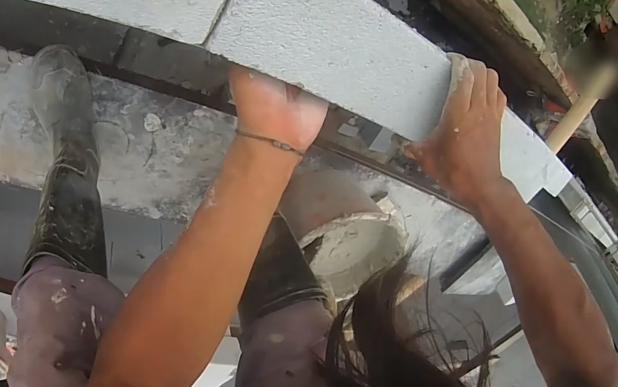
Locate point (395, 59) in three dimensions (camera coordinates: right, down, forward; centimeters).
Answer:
(8.4, -12.4, 33.6)

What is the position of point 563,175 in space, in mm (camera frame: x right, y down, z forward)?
(841, -60, 1047)

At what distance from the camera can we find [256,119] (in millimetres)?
328

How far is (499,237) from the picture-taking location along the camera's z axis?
0.36 metres

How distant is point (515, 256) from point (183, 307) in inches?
12.50

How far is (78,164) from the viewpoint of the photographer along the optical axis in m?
0.47

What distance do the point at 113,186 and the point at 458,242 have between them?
3.601ft

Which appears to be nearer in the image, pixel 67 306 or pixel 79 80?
pixel 67 306

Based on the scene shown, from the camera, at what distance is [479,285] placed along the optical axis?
1.39 m

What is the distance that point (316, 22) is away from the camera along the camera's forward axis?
0.29 m

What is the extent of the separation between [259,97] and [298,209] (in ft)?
1.59

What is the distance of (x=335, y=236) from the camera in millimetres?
826

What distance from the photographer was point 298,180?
0.84 meters

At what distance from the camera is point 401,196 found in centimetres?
100.0

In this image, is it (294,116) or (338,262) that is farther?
(338,262)

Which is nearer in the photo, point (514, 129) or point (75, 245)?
point (75, 245)

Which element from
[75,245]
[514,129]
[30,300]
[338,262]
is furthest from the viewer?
[338,262]

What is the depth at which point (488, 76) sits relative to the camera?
366mm

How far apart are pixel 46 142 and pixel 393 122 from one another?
612mm

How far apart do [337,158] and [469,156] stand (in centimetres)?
50.9

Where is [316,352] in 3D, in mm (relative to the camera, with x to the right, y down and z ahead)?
(16, 209, 474)

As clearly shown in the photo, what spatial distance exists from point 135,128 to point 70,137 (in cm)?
15.4

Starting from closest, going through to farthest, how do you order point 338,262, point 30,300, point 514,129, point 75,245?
point 30,300
point 75,245
point 514,129
point 338,262
